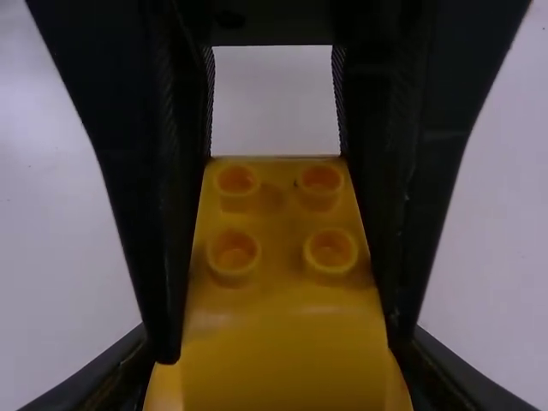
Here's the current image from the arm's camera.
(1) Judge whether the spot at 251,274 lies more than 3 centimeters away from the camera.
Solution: yep
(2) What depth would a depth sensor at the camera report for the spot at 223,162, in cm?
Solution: About 8 centimeters.
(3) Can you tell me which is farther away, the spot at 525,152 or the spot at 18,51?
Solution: The spot at 18,51, I'd say.
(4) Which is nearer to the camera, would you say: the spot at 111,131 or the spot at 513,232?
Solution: That would be the spot at 111,131.
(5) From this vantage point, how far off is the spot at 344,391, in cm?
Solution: It's roughly 6 centimeters from the lens.
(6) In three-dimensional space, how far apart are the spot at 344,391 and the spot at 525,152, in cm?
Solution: They're about 19 centimeters apart.
